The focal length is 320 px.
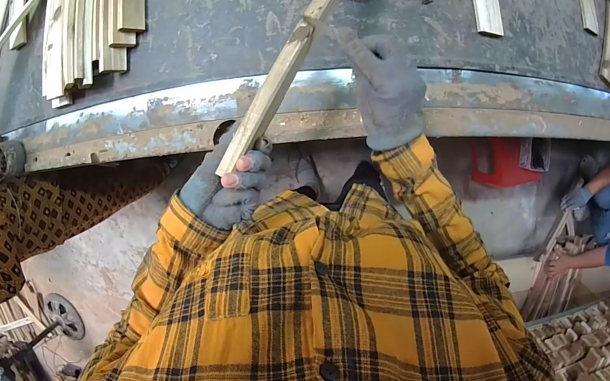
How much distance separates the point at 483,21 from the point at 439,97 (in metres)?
0.160

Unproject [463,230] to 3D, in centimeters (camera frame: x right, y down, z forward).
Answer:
(19.1, 4.6, 33.9)

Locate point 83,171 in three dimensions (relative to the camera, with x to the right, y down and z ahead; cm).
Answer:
(-65.1, -5.9, 76.4)

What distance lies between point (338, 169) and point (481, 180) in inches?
25.18

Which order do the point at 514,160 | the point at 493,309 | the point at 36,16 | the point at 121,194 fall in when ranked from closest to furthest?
the point at 493,309
the point at 36,16
the point at 121,194
the point at 514,160

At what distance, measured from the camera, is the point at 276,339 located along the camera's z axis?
17.9 centimetres

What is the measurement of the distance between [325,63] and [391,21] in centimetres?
12.9

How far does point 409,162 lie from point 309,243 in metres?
0.161

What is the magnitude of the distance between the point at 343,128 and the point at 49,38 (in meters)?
0.559

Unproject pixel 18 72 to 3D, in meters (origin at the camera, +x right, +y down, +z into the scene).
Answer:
(-0.619, -0.273, 0.438)

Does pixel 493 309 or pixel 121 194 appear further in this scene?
pixel 121 194

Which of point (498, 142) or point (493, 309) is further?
point (498, 142)

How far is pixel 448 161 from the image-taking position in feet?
4.352

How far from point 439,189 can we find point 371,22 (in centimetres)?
27.3

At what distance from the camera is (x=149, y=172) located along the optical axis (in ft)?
3.704

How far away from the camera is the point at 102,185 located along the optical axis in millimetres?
828

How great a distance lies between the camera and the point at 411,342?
6.97 inches

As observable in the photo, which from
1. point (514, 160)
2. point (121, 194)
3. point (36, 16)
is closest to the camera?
point (36, 16)

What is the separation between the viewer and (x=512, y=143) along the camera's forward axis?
970 mm

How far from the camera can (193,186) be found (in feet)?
0.991

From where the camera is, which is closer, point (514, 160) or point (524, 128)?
point (524, 128)

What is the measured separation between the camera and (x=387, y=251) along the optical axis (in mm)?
222

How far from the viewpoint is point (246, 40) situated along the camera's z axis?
440 mm
